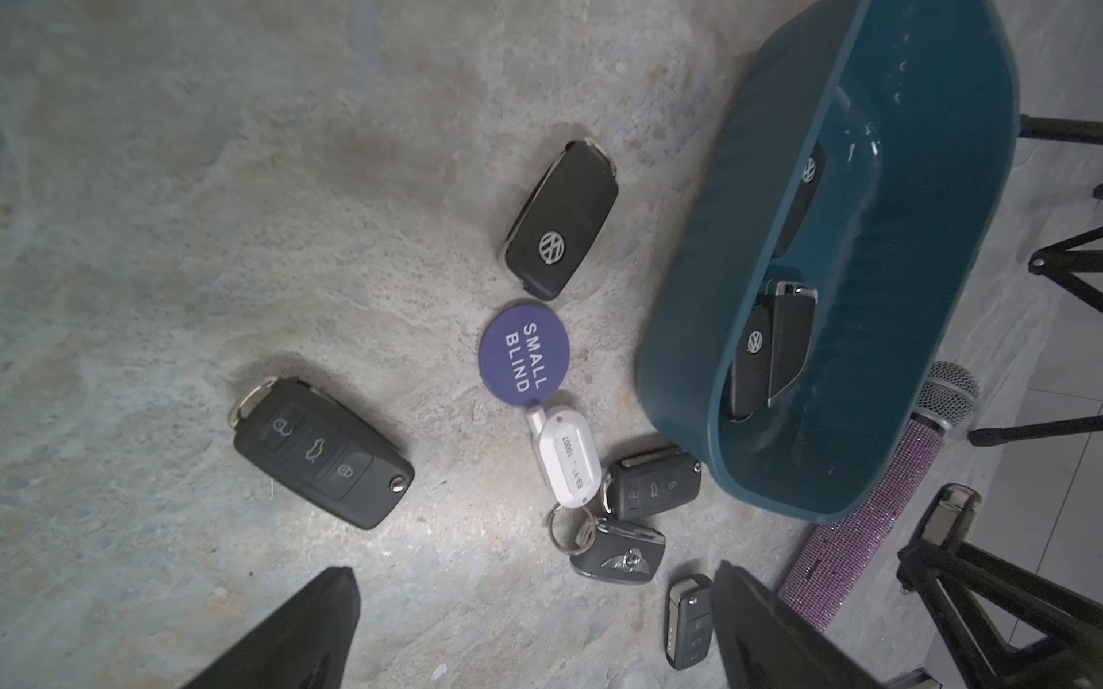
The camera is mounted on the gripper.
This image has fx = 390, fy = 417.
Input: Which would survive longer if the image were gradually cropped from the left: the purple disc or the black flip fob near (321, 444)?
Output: The purple disc
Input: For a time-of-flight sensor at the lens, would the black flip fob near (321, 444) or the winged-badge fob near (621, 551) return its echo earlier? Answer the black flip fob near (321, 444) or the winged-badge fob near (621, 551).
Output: The black flip fob
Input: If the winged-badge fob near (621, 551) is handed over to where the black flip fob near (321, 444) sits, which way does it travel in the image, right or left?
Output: Left
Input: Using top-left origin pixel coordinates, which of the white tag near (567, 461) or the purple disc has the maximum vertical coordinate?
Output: The white tag
